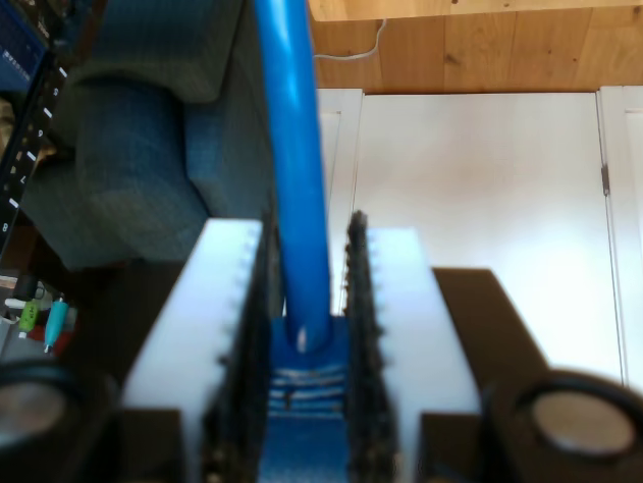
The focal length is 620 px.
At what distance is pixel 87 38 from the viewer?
0.563 metres

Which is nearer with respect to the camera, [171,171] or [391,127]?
[171,171]

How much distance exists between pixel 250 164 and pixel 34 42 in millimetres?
945

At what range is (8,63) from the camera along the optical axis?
0.505 metres

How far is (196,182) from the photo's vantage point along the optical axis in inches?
49.36

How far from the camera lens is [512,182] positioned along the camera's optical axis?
211.8 cm

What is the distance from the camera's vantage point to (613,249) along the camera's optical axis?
1964mm

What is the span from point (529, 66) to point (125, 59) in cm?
151.8

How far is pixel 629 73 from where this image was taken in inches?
85.56

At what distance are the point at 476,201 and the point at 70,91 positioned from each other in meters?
1.327

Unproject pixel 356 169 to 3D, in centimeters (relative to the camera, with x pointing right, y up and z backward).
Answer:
(11.9, 24.8, -213.5)

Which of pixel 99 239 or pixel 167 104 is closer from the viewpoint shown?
pixel 167 104

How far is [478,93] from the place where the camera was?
2325mm

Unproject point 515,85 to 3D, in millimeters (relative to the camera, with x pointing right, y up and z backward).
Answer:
(709, 573, -2281)

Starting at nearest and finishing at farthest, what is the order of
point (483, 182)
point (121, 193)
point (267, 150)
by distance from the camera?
point (121, 193), point (267, 150), point (483, 182)

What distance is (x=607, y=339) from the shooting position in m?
1.835

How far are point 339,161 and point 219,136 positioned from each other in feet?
2.810

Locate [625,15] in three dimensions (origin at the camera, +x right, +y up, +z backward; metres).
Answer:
(0.964, 0.717, -1.972)

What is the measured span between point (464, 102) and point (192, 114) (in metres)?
1.298

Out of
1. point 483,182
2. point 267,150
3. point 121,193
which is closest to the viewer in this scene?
point 121,193

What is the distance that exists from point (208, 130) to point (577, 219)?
4.303 feet

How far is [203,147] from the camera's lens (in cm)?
126.4

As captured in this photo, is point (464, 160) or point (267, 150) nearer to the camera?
point (267, 150)
